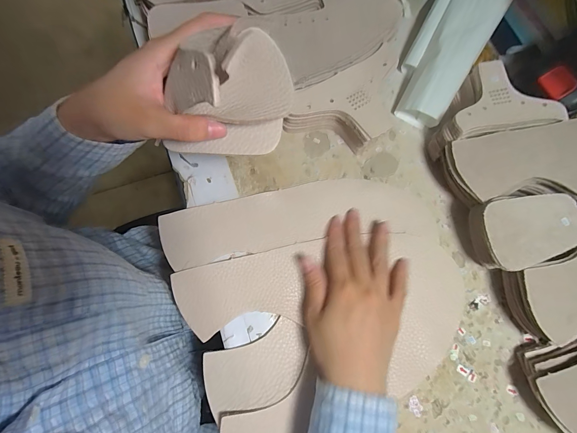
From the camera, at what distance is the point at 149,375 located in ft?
0.756

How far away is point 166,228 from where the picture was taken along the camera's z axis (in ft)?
1.044

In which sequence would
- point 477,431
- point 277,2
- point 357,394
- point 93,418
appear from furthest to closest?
point 277,2, point 477,431, point 357,394, point 93,418

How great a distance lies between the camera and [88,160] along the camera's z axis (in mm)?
252

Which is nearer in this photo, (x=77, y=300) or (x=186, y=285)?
(x=77, y=300)

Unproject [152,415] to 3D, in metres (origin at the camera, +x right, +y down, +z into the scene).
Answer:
(-0.098, 0.143, 0.218)

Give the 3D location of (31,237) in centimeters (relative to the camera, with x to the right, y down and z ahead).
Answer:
(-15.6, 1.3, 18.1)

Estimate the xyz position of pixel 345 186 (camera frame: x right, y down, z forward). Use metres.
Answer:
(0.063, -0.033, 0.335)

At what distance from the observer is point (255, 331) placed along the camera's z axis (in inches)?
11.69

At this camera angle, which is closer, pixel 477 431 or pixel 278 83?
pixel 278 83

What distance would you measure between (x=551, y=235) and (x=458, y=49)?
0.212m

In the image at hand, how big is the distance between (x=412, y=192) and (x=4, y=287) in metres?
0.347

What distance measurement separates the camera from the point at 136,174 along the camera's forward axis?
123.5 cm

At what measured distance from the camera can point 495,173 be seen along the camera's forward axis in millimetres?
297

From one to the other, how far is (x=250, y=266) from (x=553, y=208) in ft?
0.961

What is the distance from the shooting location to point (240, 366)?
11.31 inches

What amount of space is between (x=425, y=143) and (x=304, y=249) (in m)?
0.190

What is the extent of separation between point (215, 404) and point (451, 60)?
0.425m

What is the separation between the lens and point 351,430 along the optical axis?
222 mm

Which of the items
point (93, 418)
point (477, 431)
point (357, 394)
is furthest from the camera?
point (477, 431)

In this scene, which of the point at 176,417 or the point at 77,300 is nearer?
the point at 77,300

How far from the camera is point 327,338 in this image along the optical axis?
0.251 metres

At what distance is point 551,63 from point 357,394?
389 mm
